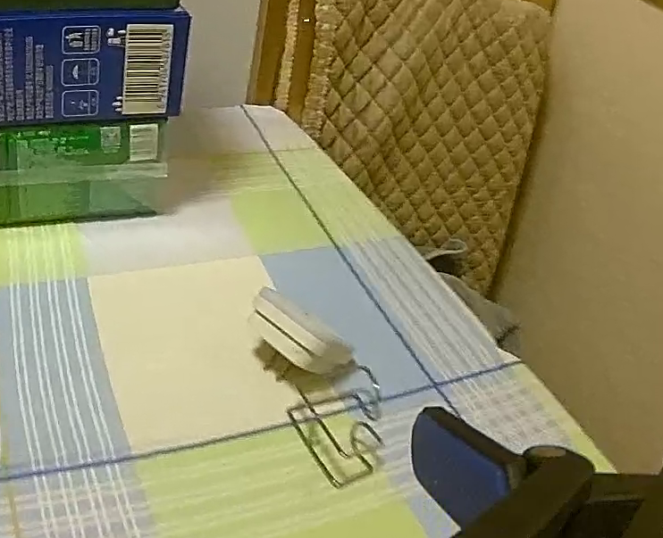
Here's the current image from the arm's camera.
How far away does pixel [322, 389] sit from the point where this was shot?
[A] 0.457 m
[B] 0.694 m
A

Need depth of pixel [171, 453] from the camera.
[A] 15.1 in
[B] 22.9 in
A

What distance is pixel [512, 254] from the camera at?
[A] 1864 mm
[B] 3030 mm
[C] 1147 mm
C

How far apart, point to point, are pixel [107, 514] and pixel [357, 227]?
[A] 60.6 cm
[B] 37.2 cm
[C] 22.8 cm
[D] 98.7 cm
B

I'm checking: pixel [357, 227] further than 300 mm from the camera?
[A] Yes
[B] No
A

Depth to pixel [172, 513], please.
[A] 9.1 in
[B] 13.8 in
B

